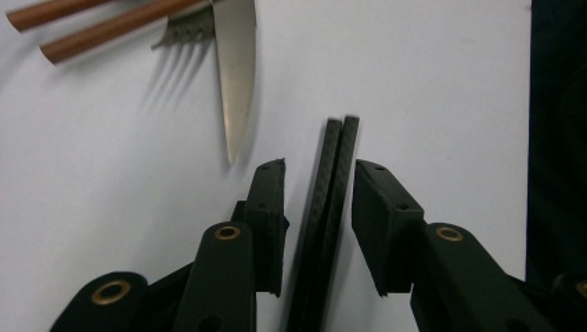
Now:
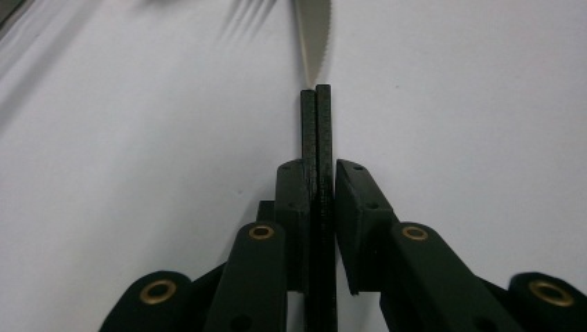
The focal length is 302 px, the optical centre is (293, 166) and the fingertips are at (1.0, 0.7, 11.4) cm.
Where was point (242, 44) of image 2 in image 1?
[166, 113]
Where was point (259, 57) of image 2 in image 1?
[183, 126]
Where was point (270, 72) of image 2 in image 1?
[195, 140]
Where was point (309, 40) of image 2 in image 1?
[231, 108]
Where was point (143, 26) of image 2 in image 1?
[61, 99]
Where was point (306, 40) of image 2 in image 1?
[228, 107]
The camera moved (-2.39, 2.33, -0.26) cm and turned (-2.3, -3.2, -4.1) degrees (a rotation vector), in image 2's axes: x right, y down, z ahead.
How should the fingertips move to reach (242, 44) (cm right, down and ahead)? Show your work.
Same point in image 1: (166, 113)
Lens distortion: small
With the camera's turn undone = (166, 113) rotated by (2.3, 3.2, 4.1) degrees = (189, 93)
Parallax in x = 189 - 242 = -53 px
Pixels from centre = 189 - 293 = -104 px
Depth = (focal length * move right - pixels from centre * move ahead) / parallax = (302 * (-2.39) - (-104) * (-0.26)) / (-53) = (-721.78 - 27.04) / (-53) = -748.82 / (-53) = 14.1 cm
Right of the camera = (x - centre x) * depth / focal length = (242 - 293) * 14.1 / 302 = -2.4 cm
Down from the camera = (y - centre y) * depth / focal length = (44 - 166) * 14.1 / 302 = -5.7 cm
Offset = (right, down, depth) - fingertips = (-2.4, -5.7, 14.1) - (1.0, 0.7, 11.4) = (-3.4, -6.4, 2.7) cm
Between the fingers? no
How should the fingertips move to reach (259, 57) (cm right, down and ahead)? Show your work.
Same point in image 1: (183, 126)
Lens distortion: small
With the camera's turn undone = (183, 126) rotated by (2.3, 3.2, 4.1) degrees = (205, 107)
Parallax in x = 205 - 259 = -54 px
Pixels from centre = 205 - 293 = -88 px
Depth = (focal length * move right - pixels from centre * move ahead) / parallax = (302 * (-2.39) - (-88) * (-0.26)) / (-54) = (-721.78 - 22.88) / (-54) = -744.66 / (-54) = 13.8 cm
Right of the camera = (x - centre x) * depth / focal length = (259 - 293) * 13.8 / 302 = -1.6 cm
Down from the camera = (y - centre y) * depth / focal length = (57 - 166) * 13.8 / 302 = -5.0 cm
Offset = (right, down, depth) - fingertips = (-1.6, -5.0, 13.8) - (1.0, 0.7, 11.4) = (-2.6, -5.7, 2.4) cm
Between the fingers? no
